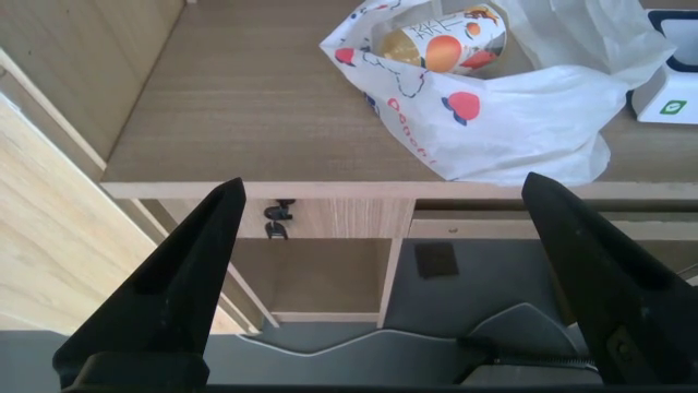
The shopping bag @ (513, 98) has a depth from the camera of 271 mm.
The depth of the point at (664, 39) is 323 mm.
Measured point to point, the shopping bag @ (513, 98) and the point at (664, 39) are 182 mm apart.
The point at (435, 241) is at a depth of 1090 mm.
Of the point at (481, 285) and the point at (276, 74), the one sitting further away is the point at (481, 285).
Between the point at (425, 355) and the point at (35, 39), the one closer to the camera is the point at (35, 39).
